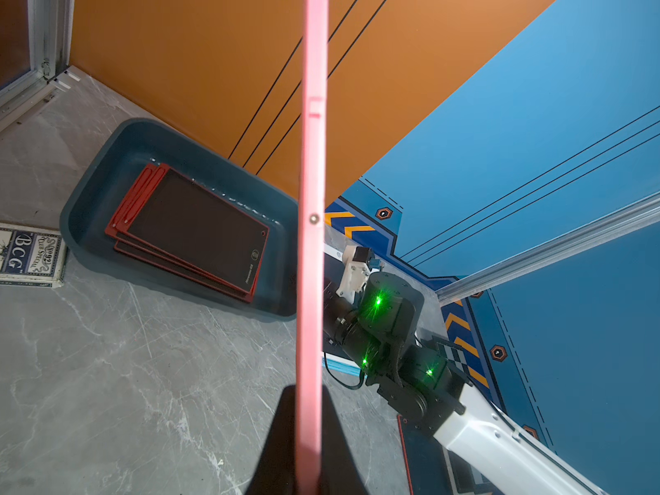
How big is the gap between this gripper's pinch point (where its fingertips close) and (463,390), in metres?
0.31

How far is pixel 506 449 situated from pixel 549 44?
57.3cm

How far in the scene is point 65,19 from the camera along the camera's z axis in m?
0.41

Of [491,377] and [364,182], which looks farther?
[491,377]

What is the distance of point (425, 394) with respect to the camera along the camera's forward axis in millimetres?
329

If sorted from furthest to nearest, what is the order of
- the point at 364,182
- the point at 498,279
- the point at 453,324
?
1. the point at 453,324
2. the point at 498,279
3. the point at 364,182

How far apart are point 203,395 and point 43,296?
8.86 inches

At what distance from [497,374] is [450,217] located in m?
0.46

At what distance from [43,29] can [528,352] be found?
4.117 feet

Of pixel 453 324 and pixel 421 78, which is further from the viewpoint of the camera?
pixel 453 324

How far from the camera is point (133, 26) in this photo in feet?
1.43

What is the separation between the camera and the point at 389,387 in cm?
34.6

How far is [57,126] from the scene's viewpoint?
38.6cm

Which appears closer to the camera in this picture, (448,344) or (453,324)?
(448,344)

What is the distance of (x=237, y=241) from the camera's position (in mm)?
516

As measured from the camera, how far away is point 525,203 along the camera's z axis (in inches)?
29.88

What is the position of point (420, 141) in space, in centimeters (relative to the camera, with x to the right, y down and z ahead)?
(19.3, -21.6, 62.0)

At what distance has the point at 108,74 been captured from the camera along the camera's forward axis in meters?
0.49

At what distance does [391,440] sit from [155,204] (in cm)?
60.6

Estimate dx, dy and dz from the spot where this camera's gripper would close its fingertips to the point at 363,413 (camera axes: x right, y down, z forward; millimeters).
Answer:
(70, 253, 456)

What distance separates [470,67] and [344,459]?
0.61 metres

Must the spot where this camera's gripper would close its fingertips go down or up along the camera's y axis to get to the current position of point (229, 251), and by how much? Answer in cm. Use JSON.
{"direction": "up", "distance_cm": 4.2}

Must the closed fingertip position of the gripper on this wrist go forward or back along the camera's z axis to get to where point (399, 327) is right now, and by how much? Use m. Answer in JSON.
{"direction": "forward", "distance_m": 0.242}

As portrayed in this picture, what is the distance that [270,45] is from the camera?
47.0 cm

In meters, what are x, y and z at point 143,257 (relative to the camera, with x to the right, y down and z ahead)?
(-0.275, 0.013, 0.384)

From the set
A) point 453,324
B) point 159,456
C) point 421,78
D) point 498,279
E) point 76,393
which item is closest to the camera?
point 76,393

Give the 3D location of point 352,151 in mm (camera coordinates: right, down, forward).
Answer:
(46, -204, 630)
